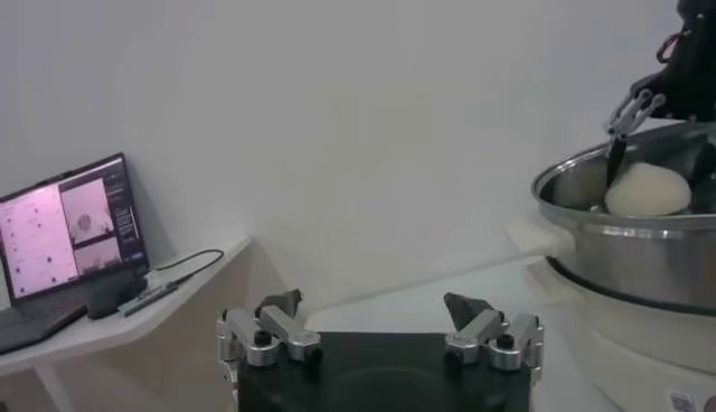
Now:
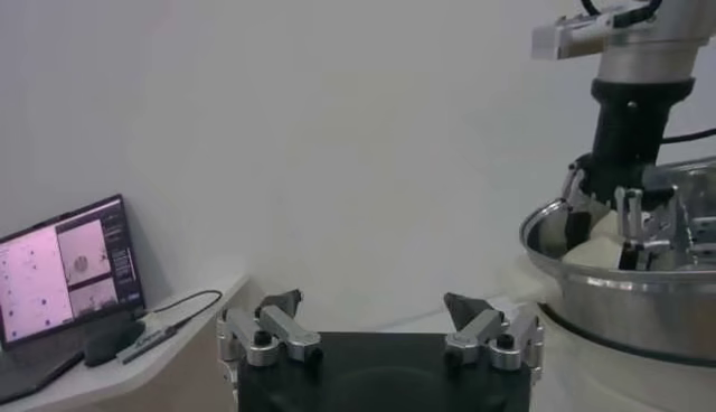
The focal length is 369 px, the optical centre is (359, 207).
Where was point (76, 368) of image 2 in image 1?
[80, 320]
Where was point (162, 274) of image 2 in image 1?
[165, 235]
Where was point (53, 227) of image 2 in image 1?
[56, 186]
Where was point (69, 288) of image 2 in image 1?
[74, 246]
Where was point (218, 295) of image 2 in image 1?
[220, 253]
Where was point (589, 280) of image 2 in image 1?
[605, 229]
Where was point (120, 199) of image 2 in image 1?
[122, 158]
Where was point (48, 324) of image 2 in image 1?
[54, 281]
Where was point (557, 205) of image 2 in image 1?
[575, 161]
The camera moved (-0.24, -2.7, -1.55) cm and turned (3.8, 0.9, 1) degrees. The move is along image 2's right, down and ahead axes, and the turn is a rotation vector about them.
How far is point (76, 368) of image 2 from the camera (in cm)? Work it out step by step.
Same point in image 1: (80, 320)
Lens distortion: small
Corrected for the turn = (80, 320) rotated by (-3.8, -0.9, -1) degrees = (66, 354)
Disparity in y = 354 − 368 = -14 px
Pixels from centre = 354 − 207 = 147 px
Depth = (focal length × move down − pixels from centre × move ahead) / disparity = (369 × (-2.7) − 147 × (-1.55)) / (-14) = (-996.3 − (-227.85)) / (-14) = -768.45 / (-14) = 54.9 cm
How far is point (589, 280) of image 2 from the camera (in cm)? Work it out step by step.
Same point in image 1: (605, 229)
Lens distortion: small
Corrected for the turn = (605, 229) rotated by (-3.8, -0.9, -1) degrees = (599, 249)
Disparity in y = 249 − 280 = -31 px
Pixels from centre = 249 − 207 = 42 px
Depth = (focal length × move down − pixels from centre × move ahead) / disparity = (369 × (-2.7) − 42 × (-1.55)) / (-31) = (-996.3 − (-65.1)) / (-31) = -931.2 / (-31) = 30.0 cm
